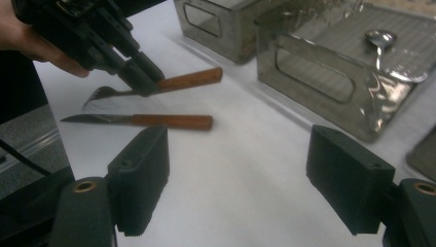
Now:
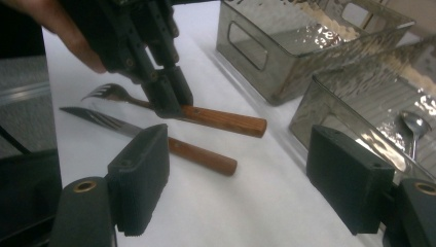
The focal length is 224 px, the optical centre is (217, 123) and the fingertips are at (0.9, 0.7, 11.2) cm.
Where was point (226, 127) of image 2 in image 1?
[192, 84]
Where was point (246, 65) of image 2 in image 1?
[207, 37]
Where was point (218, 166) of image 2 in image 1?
[196, 125]
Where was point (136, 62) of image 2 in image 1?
[103, 55]
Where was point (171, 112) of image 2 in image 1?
[147, 88]
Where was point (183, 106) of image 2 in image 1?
[157, 82]
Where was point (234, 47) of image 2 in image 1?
[195, 26]
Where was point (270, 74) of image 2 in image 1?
[227, 36]
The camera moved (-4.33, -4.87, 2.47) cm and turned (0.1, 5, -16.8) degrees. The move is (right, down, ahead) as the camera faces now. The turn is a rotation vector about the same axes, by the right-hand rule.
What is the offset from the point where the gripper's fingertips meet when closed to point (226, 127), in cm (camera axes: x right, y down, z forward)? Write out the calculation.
Match in image 1: (192, 84)
Lens distortion: small
Without the rotation = (192, 84) rotated by (-0.1, -5, 16.8) degrees = (185, 75)
Parallax in y = 75 − 127 = -52 px
Pixels from centre = 75 − 123 = -48 px
Depth = (focal length × move down − pixels from centre × move ahead) ÷ parallax = (224 × (-4.87) − (-48) × 2.47) ÷ (-52) = (-1090.88 − (-118.56)) ÷ (-52) = -972.32 ÷ (-52) = 18.7 cm
Right of the camera = (x − centre x) × depth ÷ focal length = (226 − 217) × 18.7 ÷ 224 = 0.8 cm
Down from the camera = (y − centre y) × depth ÷ focal length = (127 − 123) × 18.7 ÷ 224 = 0.3 cm
From the fingertips = (right, down, depth) − fingertips = (0.8, 0.3, 18.7) − (0.9, 0.7, 11.2) = (-0.1, -0.4, 7.5) cm
Between the fingers? no
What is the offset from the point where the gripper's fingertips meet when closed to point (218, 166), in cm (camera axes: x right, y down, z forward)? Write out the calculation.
Match in image 1: (196, 125)
Lens distortion: small
Without the rotation = (196, 125) rotated by (-0.1, -5, 16.8) degrees = (177, 116)
Parallax in y = 116 − 166 = -50 px
Pixels from centre = 116 − 123 = -7 px
Depth = (focal length × move down − pixels from centre × move ahead) ÷ parallax = (224 × (-4.87) − (-7) × 2.47) ÷ (-50) = (-1090.88 − (-17.29)) ÷ (-50) = -1073.59 ÷ (-50) = 21.5 cm
Right of the camera = (x − centre x) × depth ÷ focal length = (218 − 217) × 21.5 ÷ 224 = 0.1 cm
Down from the camera = (y − centre y) × depth ÷ focal length = (166 − 123) × 21.5 ÷ 224 = 4.1 cm
From the fingertips = (right, down, depth) − fingertips = (0.1, 4.1, 21.5) − (0.9, 0.7, 11.2) = (-0.8, 3.4, 10.3) cm
Between the fingers? no
